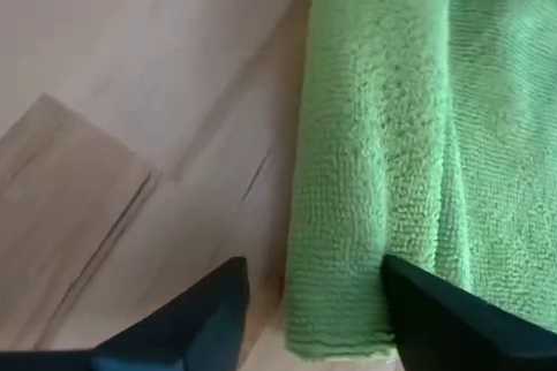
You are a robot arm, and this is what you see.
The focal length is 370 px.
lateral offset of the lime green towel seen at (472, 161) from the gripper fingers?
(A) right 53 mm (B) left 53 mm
A
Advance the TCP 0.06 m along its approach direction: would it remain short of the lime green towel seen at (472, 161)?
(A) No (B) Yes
A
